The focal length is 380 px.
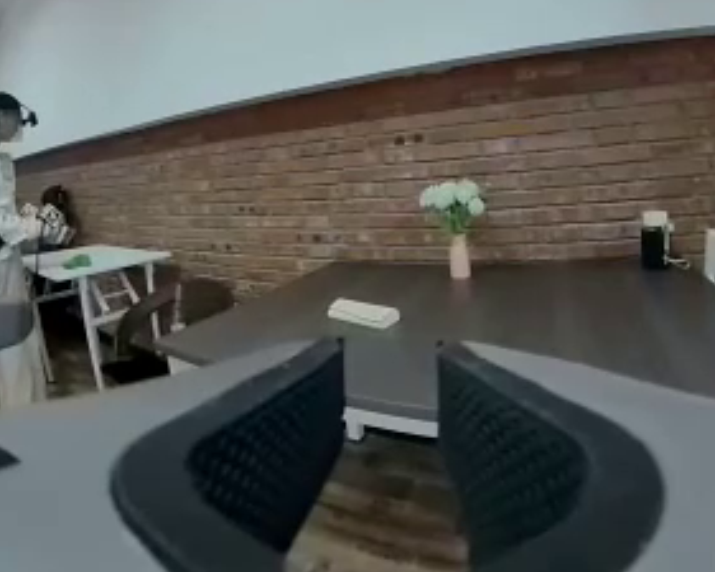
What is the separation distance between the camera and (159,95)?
1.63 m

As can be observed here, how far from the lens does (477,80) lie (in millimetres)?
1092

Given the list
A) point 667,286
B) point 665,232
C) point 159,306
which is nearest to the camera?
point 667,286

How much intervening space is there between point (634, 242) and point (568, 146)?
0.37m

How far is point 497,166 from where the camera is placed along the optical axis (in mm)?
1154

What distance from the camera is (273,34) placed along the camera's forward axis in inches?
48.73

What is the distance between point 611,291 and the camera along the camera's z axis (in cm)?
84.6

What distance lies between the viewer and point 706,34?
2.195ft

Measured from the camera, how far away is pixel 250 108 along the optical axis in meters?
1.55

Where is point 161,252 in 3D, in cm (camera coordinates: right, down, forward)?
(-105.9, -13.3, 201.2)

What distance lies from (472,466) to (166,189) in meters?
2.21

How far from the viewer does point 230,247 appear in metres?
1.81

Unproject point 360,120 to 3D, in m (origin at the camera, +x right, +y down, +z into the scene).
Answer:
(0.004, -0.604, 1.329)

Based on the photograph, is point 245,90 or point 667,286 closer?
point 667,286

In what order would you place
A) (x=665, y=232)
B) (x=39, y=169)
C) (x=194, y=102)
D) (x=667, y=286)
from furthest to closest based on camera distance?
(x=39, y=169) > (x=194, y=102) > (x=665, y=232) > (x=667, y=286)

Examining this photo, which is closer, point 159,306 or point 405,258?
point 405,258

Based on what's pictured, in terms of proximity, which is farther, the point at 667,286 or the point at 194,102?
the point at 194,102

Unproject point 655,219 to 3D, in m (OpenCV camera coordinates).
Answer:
(0.810, -0.129, 0.880)

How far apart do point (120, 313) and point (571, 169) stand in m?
1.91

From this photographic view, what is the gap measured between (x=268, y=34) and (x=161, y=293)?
120.1 cm

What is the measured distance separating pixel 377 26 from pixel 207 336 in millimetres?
1046

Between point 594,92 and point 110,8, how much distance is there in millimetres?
2611

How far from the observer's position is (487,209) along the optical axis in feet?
3.98
